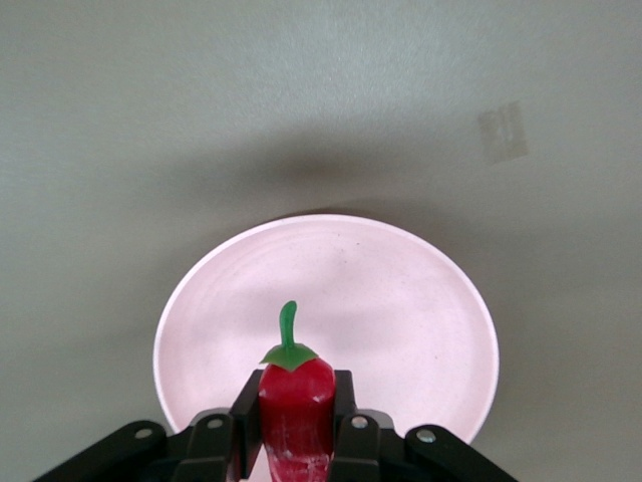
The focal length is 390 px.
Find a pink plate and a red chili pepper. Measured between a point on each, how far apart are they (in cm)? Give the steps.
Pink plate: pixel (391, 311), depth ~ 23.2 cm
Red chili pepper: pixel (297, 386), depth ~ 13.6 cm
Gap across the image ~ 5.1 cm
Depth gap = 23.2 - 13.6 = 9.6 cm
Total distance = sqrt(gap across the image**2 + depth gap**2) = sqrt(5.1**2 + 9.6**2) = 10.9 cm
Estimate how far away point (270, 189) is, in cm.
21.7
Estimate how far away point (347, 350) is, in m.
0.241
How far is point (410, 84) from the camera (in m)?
0.200
